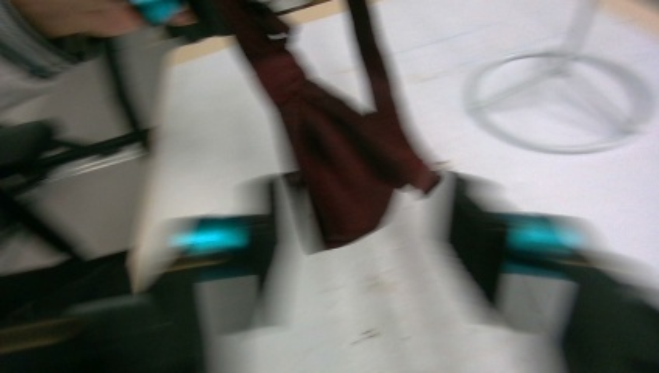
> Determine whether pixel [95, 216] or pixel [487, 31] is closer to the camera.
Pixel [487, 31]
> What's the range from the camera to pixel [72, 104]?
About 1.803 m
> whats closer to the camera pixel [226, 237] or pixel [529, 52]
Pixel [226, 237]
> Using depth, how far is pixel [95, 216] from pixel [80, 226]?
About 0.063 m
> For this image, determine the depth of pixel [616, 59].
About 0.313 m
> how far away is pixel [80, 226] from the camera in this shot
About 1.284 m
> Please determine how far apart pixel [72, 104] and pixel [616, 59] are.
About 2.245 m
